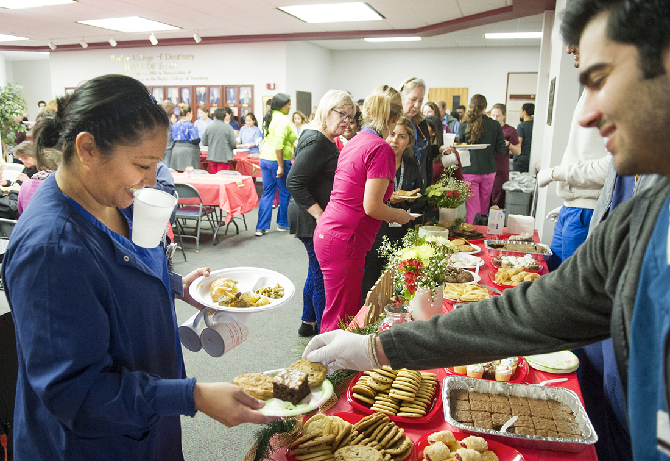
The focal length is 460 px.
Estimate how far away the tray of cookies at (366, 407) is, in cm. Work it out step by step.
Edges: (345, 394), (442, 401)
True size: about 27.6 cm
Size in pixels = sqrt((442 - 345)^2 + (401 - 394)^2) = 97 px
Distance from the camera = focal length * true size / size in pixels = 460 * 27.6 / 97 = 130.9 cm
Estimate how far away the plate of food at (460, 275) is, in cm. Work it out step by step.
Edges: (445, 275), (480, 277)
True size: about 17.4 cm
Size in pixels = sqrt((480 - 445)^2 + (277 - 275)^2) = 35 px
Distance from the camera = focal length * true size / size in pixels = 460 * 17.4 / 35 = 228.7 cm
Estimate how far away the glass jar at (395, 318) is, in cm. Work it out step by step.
Edges: (380, 323), (412, 311)
True size: about 12.5 cm
Size in pixels = sqrt((412 - 380)^2 + (323 - 311)^2) = 34 px
Distance from the camera = focal length * true size / size in pixels = 460 * 12.5 / 34 = 169.1 cm
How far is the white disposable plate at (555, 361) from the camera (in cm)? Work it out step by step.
Edges: (531, 366), (578, 359)
True size: about 15.7 cm
Size in pixels = sqrt((578 - 531)^2 + (366 - 359)^2) = 48 px
Distance from the camera = focal length * true size / size in pixels = 460 * 15.7 / 48 = 150.5 cm
